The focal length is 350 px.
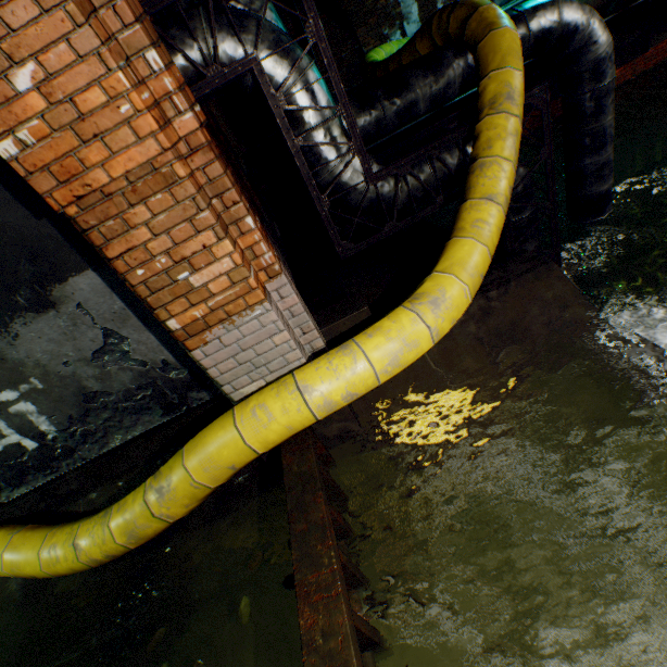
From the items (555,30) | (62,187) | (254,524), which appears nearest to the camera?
(62,187)

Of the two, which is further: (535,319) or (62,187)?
(535,319)

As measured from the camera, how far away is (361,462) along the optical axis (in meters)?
2.89

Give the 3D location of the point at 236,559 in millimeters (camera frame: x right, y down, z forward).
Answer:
(-761, 1765, 2718)

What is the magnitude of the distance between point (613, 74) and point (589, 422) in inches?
205

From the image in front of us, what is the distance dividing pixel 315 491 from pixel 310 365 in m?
0.82

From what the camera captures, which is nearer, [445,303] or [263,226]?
[445,303]

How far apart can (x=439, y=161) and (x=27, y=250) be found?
3.92 metres

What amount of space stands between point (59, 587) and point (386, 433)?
3308mm

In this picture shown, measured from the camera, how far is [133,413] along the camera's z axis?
11.2ft

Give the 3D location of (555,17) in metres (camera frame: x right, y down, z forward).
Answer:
(2.73, -3.88, 4.28)

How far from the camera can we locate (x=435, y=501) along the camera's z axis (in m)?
2.57

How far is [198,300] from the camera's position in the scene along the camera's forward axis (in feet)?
7.35

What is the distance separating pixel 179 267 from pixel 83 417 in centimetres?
224

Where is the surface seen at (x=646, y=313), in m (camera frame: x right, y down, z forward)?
(8.02, -0.52, 9.01)

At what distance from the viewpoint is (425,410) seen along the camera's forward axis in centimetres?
298

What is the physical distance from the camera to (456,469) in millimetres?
2549

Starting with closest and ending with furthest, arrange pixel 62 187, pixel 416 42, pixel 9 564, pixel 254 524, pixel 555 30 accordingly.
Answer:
pixel 62 187 → pixel 254 524 → pixel 9 564 → pixel 555 30 → pixel 416 42

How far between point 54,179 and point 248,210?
1.06 metres

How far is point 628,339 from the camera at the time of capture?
2743 millimetres

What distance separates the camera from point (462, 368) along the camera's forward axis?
309cm

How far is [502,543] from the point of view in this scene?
2213 millimetres

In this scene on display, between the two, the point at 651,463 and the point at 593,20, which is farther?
the point at 593,20
